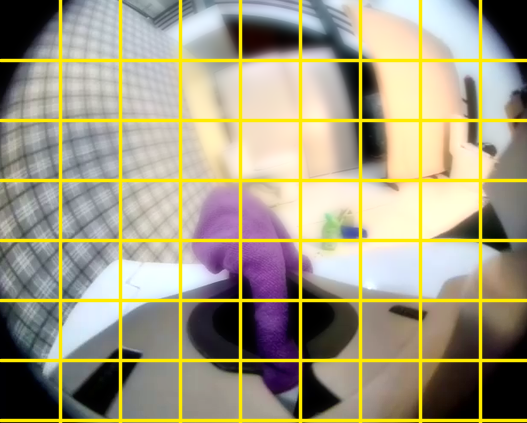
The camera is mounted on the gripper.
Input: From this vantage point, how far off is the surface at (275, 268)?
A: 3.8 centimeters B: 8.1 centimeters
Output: B
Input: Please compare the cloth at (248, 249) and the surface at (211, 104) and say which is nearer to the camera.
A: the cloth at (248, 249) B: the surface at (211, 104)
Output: A
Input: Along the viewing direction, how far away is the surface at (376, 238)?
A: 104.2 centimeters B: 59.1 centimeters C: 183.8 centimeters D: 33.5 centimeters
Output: B
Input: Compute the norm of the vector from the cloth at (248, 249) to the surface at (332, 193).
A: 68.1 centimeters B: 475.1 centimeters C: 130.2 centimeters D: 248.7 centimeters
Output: C
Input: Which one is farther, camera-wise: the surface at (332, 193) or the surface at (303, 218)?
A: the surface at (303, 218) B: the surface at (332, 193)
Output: B
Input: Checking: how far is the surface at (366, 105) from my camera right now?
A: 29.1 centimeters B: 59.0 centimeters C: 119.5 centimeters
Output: C
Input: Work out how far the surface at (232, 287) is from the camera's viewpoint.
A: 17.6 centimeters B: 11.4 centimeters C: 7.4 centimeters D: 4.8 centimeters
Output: C
